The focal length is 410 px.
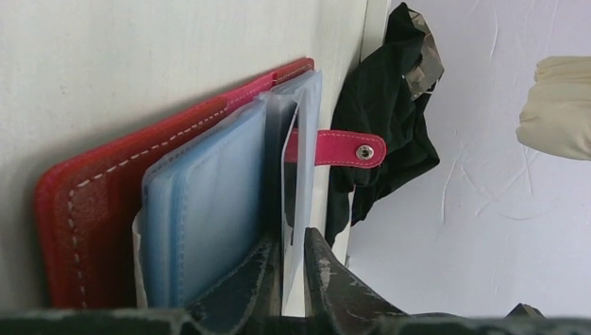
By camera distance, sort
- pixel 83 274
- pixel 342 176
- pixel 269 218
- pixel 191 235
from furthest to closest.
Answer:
1. pixel 342 176
2. pixel 269 218
3. pixel 191 235
4. pixel 83 274

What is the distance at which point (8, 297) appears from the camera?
56 mm

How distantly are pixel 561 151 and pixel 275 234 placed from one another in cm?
11.4

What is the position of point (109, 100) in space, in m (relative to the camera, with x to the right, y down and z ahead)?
(-0.032, -0.011, 0.069)

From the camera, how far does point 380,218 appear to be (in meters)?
0.659

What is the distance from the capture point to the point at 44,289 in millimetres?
63

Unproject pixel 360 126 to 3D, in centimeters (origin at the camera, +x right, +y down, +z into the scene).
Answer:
(4.8, -3.0, 30.3)

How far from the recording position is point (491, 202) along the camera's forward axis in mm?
611

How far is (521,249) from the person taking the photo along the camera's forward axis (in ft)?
1.994

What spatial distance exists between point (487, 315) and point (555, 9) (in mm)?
662

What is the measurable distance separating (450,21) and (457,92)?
102 mm

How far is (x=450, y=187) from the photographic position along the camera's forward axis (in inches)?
24.53

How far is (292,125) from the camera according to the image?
0.460 feet

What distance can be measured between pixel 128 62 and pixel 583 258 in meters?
0.696

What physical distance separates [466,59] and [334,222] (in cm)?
38.2

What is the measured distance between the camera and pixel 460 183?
2.031ft

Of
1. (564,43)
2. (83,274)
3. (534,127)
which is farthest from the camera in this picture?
(564,43)

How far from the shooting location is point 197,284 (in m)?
0.093

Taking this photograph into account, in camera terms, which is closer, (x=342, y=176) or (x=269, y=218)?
(x=269, y=218)

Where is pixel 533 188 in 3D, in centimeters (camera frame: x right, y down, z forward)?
(34.7, 3.0, 59.2)

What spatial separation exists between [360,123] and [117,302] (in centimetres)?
24.9

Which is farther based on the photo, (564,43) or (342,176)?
(564,43)

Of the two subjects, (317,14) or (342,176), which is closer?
(317,14)
